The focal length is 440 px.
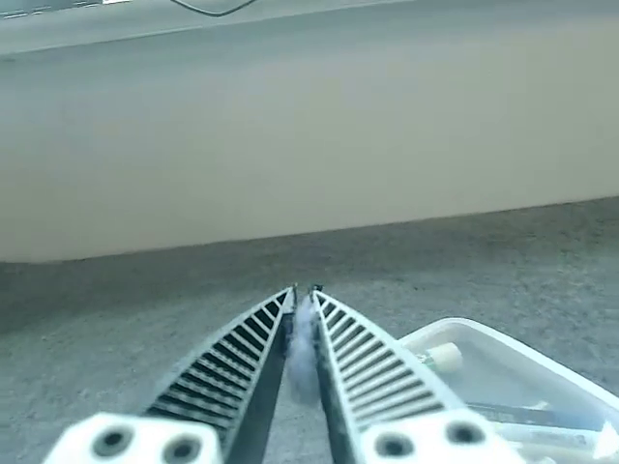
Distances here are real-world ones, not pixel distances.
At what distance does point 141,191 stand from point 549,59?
0.456 m

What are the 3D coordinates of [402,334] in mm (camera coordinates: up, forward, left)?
(-87, 363, -79)

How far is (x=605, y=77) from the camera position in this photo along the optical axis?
45.9 centimetres

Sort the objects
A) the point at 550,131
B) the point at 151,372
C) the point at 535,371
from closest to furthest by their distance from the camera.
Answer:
1. the point at 535,371
2. the point at 151,372
3. the point at 550,131

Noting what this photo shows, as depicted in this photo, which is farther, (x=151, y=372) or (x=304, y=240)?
(x=304, y=240)

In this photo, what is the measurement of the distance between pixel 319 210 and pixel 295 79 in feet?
0.486

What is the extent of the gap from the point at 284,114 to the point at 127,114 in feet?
0.532

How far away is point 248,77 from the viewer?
43.9cm

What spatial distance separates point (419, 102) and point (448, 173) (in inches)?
3.53

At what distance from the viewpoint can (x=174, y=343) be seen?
38.6 cm

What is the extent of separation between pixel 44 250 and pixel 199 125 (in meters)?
0.250

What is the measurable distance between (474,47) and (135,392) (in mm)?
442

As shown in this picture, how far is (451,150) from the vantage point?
0.485 meters

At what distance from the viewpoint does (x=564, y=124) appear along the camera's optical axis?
47.9 centimetres

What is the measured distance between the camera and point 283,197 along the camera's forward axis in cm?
50.2

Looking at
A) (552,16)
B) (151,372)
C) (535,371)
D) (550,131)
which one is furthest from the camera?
(550,131)

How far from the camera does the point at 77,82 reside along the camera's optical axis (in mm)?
436

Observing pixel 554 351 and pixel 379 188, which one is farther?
pixel 379 188

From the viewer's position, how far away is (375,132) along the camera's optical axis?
0.471m

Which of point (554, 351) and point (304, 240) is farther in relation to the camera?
point (304, 240)

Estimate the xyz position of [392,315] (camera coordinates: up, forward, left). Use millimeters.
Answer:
(-75, 384, -74)

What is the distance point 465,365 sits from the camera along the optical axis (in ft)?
1.077

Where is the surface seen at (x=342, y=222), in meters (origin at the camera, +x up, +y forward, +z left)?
(0.009, 0.520, -0.041)
